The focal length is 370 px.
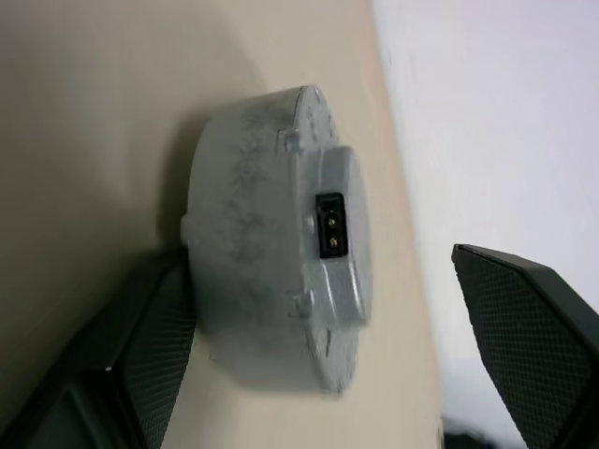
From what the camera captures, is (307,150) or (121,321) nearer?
(121,321)

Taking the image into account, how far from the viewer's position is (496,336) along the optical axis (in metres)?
0.081

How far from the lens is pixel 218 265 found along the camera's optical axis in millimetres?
82

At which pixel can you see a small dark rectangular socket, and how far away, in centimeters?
(329, 224), 8.1 centimeters

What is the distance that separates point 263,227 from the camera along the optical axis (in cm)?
7.9

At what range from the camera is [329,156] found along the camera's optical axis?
0.088 m

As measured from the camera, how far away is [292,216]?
0.256 ft

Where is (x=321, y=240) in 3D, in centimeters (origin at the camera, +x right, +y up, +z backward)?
(0.5, -0.4, -8.1)

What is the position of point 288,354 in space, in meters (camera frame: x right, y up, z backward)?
(-0.002, -0.030, -0.084)

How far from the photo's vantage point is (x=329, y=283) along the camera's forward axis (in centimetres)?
8.2

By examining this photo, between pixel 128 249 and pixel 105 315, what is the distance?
0.027 metres

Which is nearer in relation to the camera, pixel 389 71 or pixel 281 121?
pixel 281 121

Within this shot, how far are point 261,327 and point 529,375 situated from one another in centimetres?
5.5

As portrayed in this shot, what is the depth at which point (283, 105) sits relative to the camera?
0.092 m

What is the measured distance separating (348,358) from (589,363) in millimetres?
64

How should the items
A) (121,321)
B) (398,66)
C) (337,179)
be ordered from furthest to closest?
(398,66)
(337,179)
(121,321)

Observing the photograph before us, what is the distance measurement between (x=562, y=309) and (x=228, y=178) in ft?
0.231

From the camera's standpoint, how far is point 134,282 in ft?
0.232
